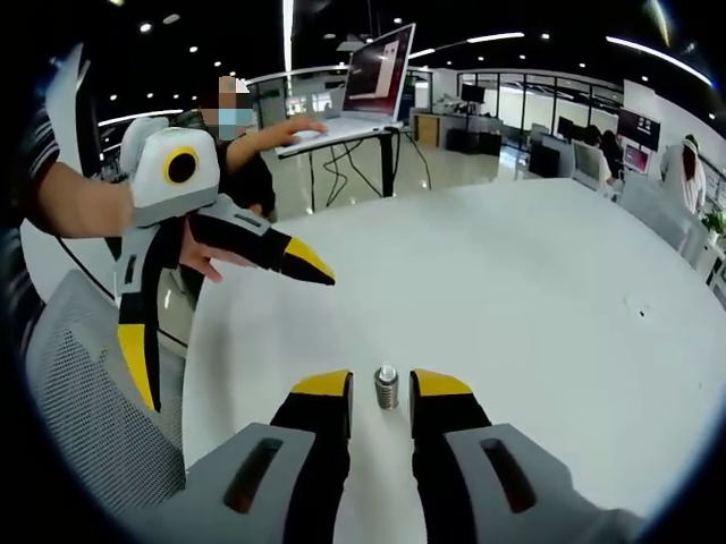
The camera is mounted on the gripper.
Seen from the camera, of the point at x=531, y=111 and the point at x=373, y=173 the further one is the point at x=531, y=111.
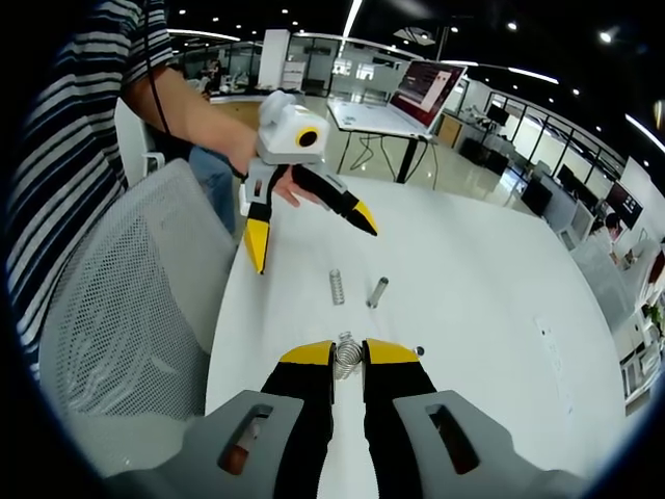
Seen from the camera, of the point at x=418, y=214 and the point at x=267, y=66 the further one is the point at x=267, y=66.
